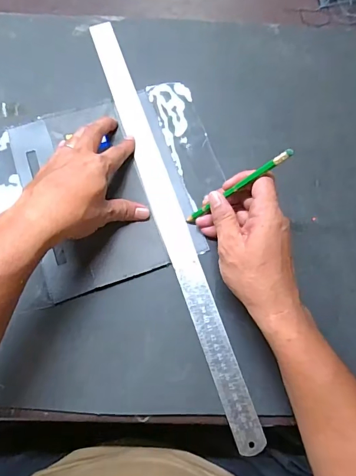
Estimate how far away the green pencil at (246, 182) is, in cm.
38.1
